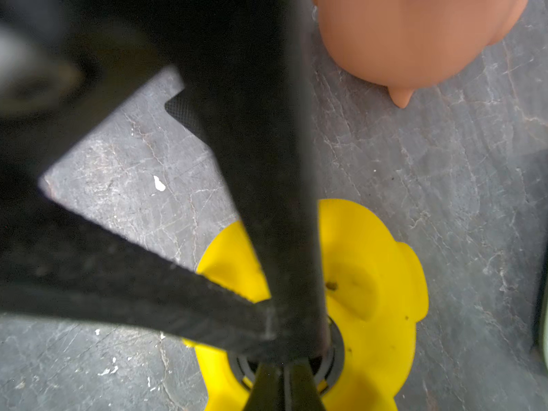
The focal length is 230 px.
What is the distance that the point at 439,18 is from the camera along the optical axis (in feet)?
0.374

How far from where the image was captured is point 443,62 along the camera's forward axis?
0.136 metres

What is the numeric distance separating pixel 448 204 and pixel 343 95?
0.446 feet

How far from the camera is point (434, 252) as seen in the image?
0.204 metres

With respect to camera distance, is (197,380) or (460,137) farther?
(460,137)

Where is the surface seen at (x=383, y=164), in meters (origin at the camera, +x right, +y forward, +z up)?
(0.097, 0.200, 0.033)

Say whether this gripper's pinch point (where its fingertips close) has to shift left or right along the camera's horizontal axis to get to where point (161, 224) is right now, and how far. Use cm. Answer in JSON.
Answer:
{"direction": "left", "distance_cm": 8.7}

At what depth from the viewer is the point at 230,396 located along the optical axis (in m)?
0.092

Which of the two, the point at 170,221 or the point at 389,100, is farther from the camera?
the point at 389,100

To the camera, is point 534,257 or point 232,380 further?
point 534,257

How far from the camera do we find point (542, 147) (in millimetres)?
226

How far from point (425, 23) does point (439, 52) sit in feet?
0.070

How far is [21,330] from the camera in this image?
158mm

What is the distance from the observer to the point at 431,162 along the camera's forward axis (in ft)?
0.679

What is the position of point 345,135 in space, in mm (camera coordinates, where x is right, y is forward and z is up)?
(62, 195, 56)

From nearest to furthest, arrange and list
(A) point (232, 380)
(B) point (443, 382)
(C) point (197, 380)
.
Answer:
(A) point (232, 380), (C) point (197, 380), (B) point (443, 382)

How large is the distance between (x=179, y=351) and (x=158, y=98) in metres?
0.175

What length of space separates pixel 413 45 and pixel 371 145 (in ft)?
0.261

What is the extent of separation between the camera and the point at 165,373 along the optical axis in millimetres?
170

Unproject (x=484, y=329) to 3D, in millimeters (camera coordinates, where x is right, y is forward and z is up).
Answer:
(198, 210, -109)

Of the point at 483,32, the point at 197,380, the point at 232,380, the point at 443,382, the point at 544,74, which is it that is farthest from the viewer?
the point at 544,74

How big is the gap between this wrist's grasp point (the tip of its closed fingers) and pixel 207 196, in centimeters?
11.4

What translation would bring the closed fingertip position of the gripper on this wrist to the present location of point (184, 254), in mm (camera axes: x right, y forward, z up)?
(-71, 79, 16)

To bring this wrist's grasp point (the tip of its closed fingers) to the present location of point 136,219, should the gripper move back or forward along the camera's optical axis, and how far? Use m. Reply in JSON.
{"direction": "forward", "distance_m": 0.075}

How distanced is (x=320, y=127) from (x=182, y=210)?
12.6 cm

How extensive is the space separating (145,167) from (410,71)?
19.1 cm

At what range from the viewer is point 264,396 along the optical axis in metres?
0.061
